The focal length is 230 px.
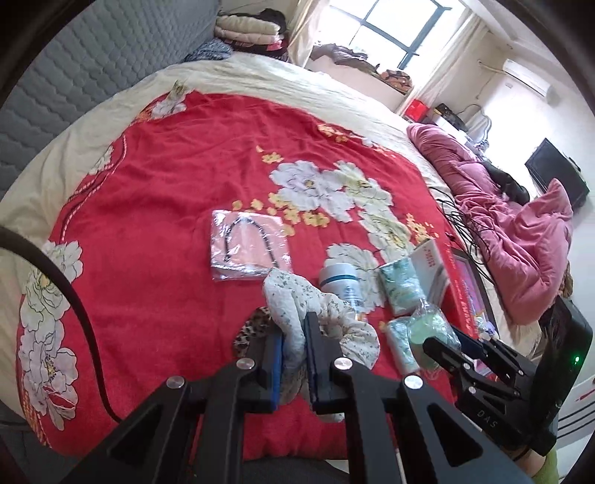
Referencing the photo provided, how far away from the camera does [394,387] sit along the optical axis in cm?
6.5

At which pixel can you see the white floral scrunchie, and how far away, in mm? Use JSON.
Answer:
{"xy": [333, 315], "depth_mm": 126}

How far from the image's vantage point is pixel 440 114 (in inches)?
87.09

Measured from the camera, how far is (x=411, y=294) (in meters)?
0.291

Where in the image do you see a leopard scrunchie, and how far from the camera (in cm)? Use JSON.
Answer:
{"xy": [249, 331], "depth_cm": 22.1}

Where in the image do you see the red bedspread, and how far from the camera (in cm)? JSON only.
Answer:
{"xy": [167, 209], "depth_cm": 25.8}

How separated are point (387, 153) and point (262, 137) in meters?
0.445

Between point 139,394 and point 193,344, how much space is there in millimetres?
77

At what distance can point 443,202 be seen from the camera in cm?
68.6

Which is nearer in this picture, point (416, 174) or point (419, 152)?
point (416, 174)

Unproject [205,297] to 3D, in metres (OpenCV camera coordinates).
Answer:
(-0.093, 0.038, 0.221)

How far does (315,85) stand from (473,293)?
4.060 feet

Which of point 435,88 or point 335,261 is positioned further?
point 435,88

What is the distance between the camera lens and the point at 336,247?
0.335 m

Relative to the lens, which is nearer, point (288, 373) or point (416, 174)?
point (288, 373)

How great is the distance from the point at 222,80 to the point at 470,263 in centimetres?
97.3

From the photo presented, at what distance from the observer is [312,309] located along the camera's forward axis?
120 mm

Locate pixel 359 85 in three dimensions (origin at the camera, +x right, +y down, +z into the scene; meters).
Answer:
(0.815, -2.211, 2.183)

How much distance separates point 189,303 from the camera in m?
0.211

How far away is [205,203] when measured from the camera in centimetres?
28.5
